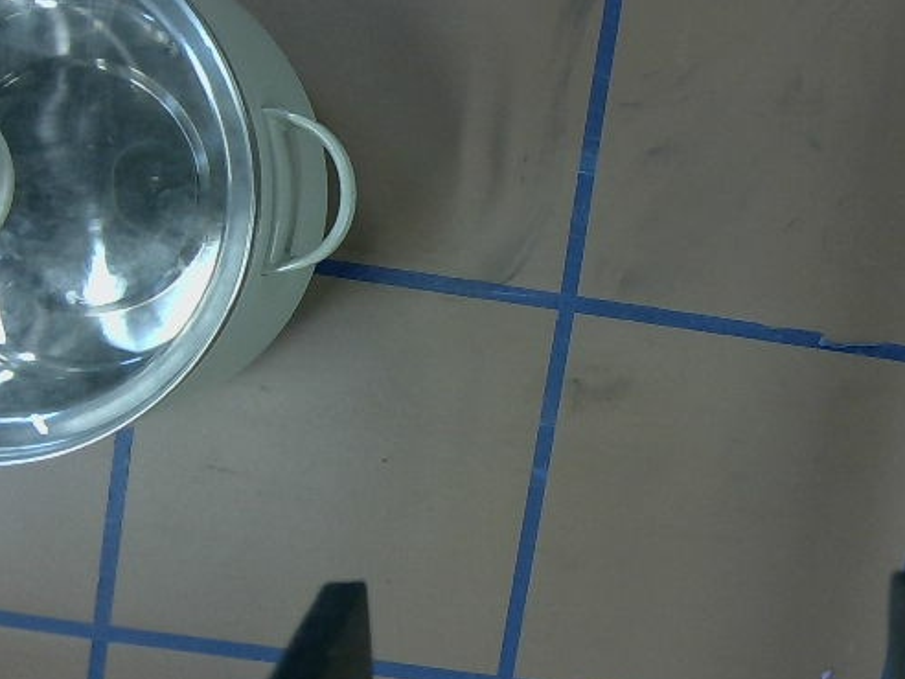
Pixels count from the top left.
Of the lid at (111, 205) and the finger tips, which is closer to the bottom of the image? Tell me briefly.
The finger tips are nearer the bottom of the image than the lid at (111, 205).
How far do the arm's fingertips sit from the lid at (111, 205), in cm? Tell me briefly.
The gap between the jaw tips and the lid at (111, 205) is about 32 cm.
